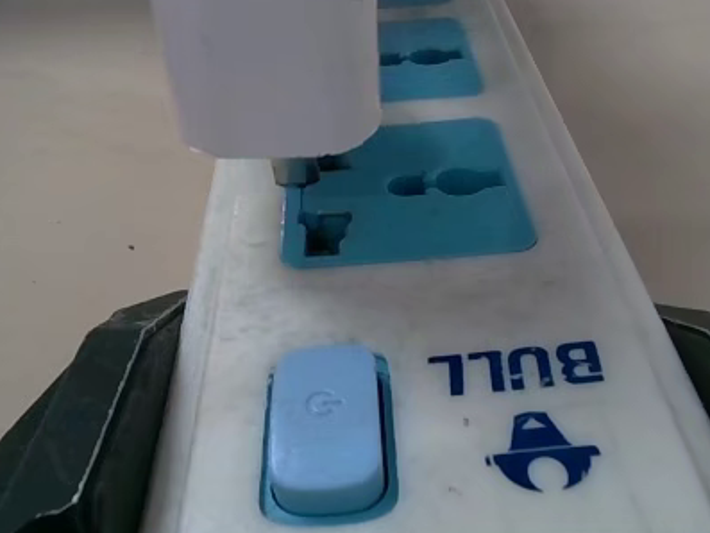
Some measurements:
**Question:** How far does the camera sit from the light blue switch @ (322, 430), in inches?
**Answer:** 2.6 inches

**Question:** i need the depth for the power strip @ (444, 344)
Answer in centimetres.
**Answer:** 7.5 centimetres

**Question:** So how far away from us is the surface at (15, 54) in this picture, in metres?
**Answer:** 0.234 metres

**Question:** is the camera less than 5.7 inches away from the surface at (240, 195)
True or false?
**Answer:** true

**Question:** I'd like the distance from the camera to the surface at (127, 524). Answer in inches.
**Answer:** 2.5 inches

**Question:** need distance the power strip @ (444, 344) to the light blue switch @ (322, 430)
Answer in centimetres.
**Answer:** 1.7 centimetres

